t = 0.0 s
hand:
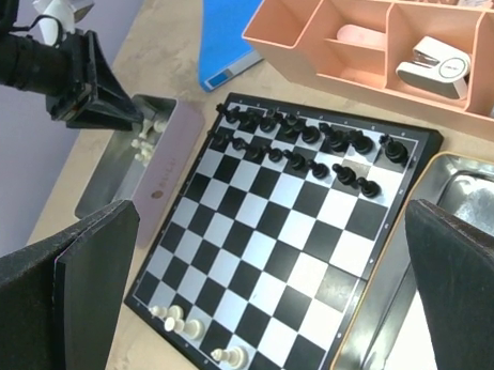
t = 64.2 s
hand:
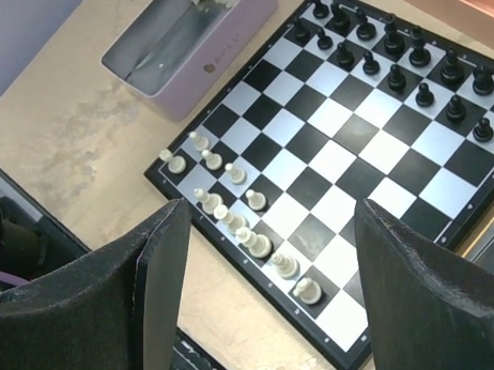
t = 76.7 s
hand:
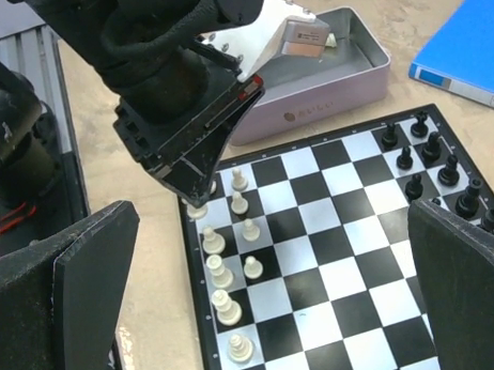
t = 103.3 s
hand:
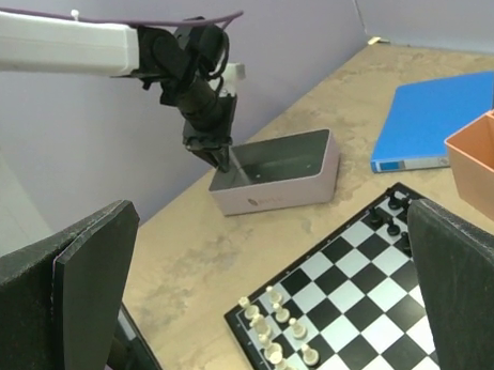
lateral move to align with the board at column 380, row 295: 113 mm to the right
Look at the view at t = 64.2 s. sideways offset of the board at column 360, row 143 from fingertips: 75 mm to the right
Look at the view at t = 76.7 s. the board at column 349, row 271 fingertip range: 259 mm
